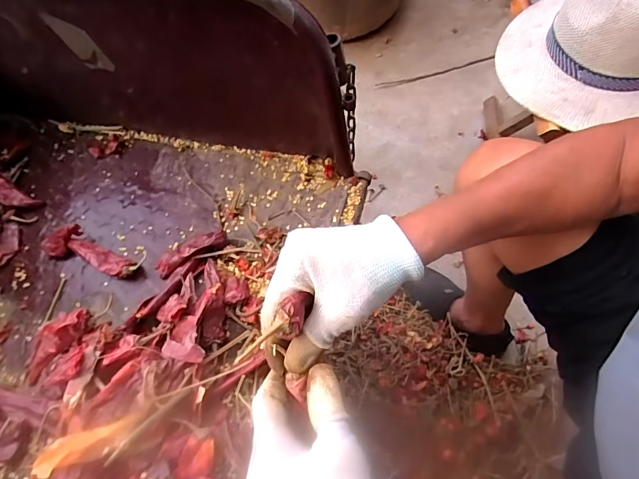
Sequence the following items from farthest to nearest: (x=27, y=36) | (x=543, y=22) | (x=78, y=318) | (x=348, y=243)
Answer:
(x=543, y=22) > (x=27, y=36) > (x=78, y=318) > (x=348, y=243)

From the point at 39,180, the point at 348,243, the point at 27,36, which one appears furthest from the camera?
the point at 39,180

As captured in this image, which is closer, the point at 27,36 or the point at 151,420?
the point at 151,420

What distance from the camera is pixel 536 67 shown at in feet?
2.060

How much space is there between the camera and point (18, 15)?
401 millimetres

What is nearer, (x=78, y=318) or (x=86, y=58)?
(x=78, y=318)

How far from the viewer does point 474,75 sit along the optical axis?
1.024 meters

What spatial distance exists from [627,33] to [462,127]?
0.463 meters

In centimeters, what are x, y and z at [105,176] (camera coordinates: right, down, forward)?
(-26.6, -7.9, 51.0)

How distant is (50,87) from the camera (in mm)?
497

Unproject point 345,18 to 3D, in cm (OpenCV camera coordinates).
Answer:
(7.3, -59.2, 103.8)

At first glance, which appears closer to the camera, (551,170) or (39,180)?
(551,170)

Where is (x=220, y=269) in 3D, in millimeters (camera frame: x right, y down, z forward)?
(-105, 32, 430)

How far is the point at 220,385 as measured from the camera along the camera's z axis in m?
0.348

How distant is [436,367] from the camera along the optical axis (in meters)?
0.648

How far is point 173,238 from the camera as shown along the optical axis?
0.459 meters

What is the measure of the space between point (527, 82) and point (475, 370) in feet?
1.631

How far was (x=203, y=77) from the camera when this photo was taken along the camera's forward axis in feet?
1.325

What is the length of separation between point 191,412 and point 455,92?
978 mm

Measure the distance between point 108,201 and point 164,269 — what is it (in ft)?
0.438

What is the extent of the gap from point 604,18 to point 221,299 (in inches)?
24.61

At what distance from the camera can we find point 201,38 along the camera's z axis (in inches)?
13.92

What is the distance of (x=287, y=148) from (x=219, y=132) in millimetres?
87
